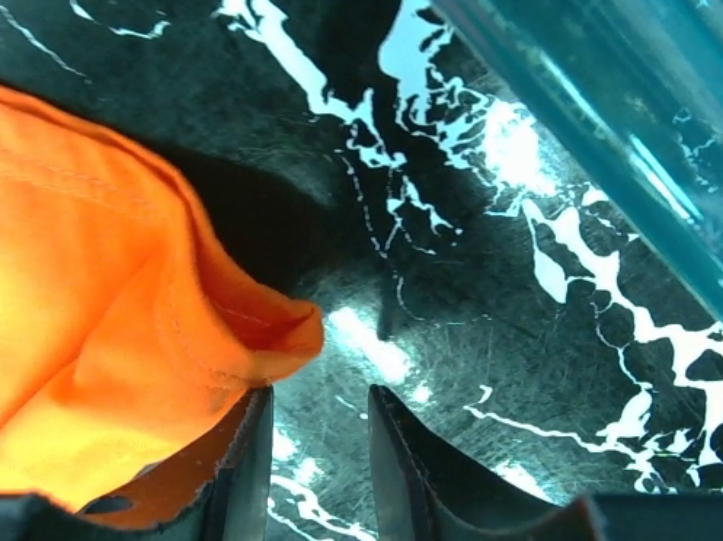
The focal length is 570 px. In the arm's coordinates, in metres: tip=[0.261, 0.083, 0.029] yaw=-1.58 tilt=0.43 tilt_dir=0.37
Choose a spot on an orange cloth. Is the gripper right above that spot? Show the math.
Orange cloth: pixel (60, 326)
Where the gripper would land: (332, 358)
Error right in the picture ≈ -0.083 m
Error up in the picture ≈ 0.006 m
Picture right, in the arm's axes = (cos(yaw), sin(yaw)) = (cos(-1.58), sin(-1.58)) = (-0.009, -1.000)
Picture up, in the arm's axes = (-sin(yaw), cos(yaw)) = (1.000, -0.009)
Move = error right × picture right + error up × picture up = -0.083 × (-0.009, -1.000) + 0.006 × (1.000, -0.009) = (0.007, 0.083) m
New position = tip + move = (0.261, 0.083) + (0.007, 0.083) = (0.268, 0.166) m
Length of the move = √(0.007² + 0.083²) = 0.083 m
Lined up (within 0.02 m)? 0.083 ≥ 0.02, so no
